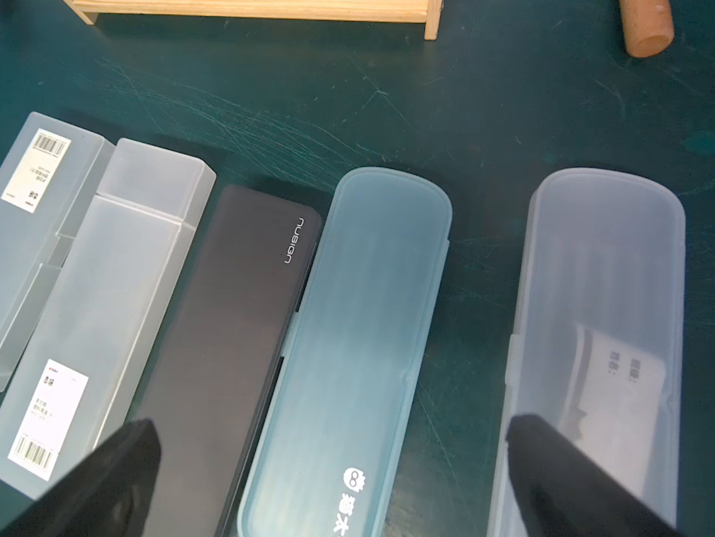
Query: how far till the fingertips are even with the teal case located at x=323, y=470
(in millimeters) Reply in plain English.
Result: The fingertips would draw level with the teal case located at x=323, y=470 after a forward move of 68 mm.
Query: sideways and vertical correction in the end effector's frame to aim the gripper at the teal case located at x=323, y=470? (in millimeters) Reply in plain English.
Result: To center the teal case located at x=323, y=470 on the tool axis, the gripper moves 2 mm left and 111 mm down.
